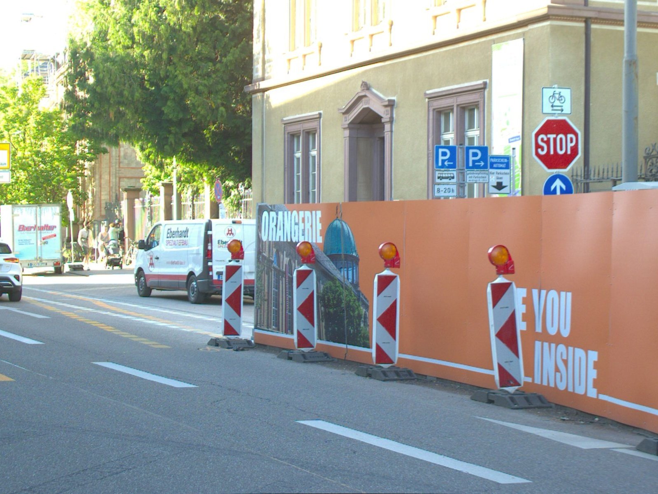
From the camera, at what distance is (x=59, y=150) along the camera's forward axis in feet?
208

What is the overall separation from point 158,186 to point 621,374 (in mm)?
44723

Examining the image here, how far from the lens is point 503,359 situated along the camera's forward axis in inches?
519

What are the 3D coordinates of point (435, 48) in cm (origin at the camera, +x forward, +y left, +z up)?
(3167, -239, 443)

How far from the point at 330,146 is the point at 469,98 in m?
7.65

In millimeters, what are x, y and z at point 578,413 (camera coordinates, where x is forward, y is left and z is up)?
(12858, -2279, -1505)

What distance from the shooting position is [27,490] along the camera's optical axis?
817 cm

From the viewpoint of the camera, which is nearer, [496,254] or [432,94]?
[496,254]

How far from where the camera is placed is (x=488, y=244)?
14.6 m

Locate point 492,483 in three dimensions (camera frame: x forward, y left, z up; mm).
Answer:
(8857, -1029, -1475)

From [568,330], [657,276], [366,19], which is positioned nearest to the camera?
[657,276]

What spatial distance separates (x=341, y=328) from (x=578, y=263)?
221 inches

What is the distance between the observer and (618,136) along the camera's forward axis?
27.4 meters

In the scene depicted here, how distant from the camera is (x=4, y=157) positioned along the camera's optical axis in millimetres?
58319

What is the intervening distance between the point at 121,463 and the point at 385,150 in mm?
26957

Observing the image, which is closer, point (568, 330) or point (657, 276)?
point (657, 276)

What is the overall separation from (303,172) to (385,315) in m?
23.7

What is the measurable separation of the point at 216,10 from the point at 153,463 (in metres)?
34.3

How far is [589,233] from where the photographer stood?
12807 millimetres

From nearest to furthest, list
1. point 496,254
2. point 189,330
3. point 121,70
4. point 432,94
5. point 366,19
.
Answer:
point 496,254 < point 189,330 < point 432,94 < point 366,19 < point 121,70

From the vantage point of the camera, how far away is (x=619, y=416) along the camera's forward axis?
12.1m

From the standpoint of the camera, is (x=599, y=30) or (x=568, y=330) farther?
(x=599, y=30)

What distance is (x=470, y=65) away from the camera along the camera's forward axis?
30224 mm
